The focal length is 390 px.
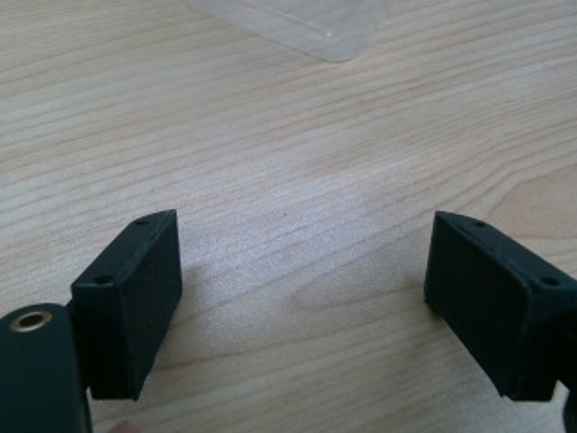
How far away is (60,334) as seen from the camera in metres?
0.058

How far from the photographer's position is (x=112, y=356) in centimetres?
6.9

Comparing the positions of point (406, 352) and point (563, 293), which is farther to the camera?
point (406, 352)

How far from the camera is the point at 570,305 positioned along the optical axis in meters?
0.071

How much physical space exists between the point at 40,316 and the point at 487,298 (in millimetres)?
85

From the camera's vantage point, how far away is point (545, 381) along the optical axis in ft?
0.249

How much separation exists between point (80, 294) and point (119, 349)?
12 mm

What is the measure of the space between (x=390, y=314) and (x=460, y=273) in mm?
50

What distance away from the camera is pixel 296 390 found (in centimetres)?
12.4

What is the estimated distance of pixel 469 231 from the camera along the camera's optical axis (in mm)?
92

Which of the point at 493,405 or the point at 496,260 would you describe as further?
the point at 493,405

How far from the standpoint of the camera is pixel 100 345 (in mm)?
68

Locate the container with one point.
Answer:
(307,22)

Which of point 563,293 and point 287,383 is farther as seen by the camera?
point 287,383

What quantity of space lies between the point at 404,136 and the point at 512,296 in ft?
0.367

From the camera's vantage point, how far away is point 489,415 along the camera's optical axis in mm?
114

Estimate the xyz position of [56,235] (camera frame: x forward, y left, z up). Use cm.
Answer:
(13.7, 8.4, -0.7)

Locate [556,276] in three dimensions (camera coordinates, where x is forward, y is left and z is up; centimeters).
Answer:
(7.3, -4.8, -1.1)
